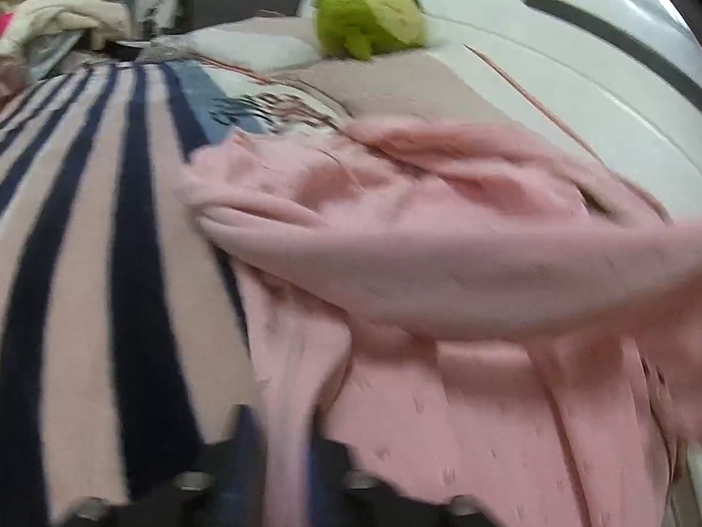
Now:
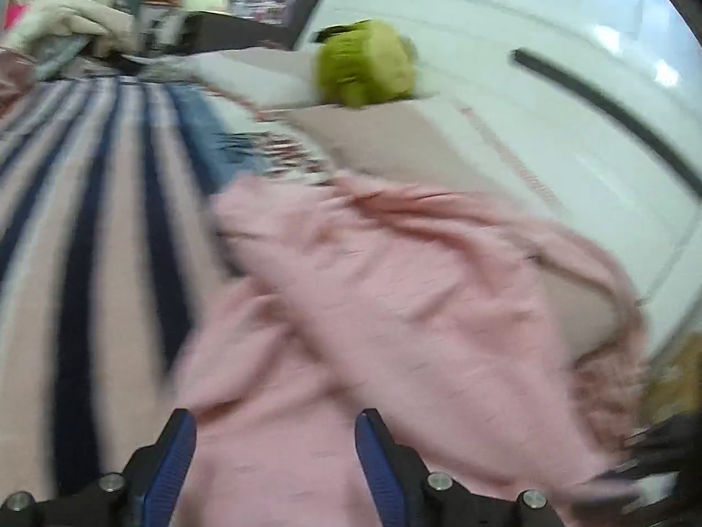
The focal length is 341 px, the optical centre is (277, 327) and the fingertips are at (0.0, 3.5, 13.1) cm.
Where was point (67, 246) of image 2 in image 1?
[38, 232]
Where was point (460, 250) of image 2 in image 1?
[498, 195]
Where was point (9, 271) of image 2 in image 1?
out of view
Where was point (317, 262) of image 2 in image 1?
[323, 223]
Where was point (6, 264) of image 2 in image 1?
out of view
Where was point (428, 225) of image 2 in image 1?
[456, 167]
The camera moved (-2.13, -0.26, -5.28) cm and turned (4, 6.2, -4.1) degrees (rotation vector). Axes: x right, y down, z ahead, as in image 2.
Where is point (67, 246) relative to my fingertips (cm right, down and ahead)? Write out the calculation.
Match in image 1: (38, 232)
Lens distortion: too large to triangulate
Depth by eye ≈ 23.0 cm
Right of the camera ≈ -16.8 cm
Down from the camera ≈ -6.5 cm
Offset = (right, down, depth) - fingertips = (-16.8, -6.5, 23.0) - (0.0, 3.5, 13.1) = (-16.8, -10.0, 9.9) cm
Between the fingers? no
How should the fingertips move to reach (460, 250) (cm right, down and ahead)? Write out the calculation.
Match in image 1: (498, 195)
Lens distortion: too large to triangulate
Depth by eye ≈ 27.9 cm
Right of the camera ≈ 17.0 cm
Down from the camera ≈ -7.1 cm
Offset = (right, down, depth) - fingertips = (17.0, -7.1, 27.9) - (0.0, 3.5, 13.1) = (17.0, -10.6, 14.8) cm
Between the fingers? no
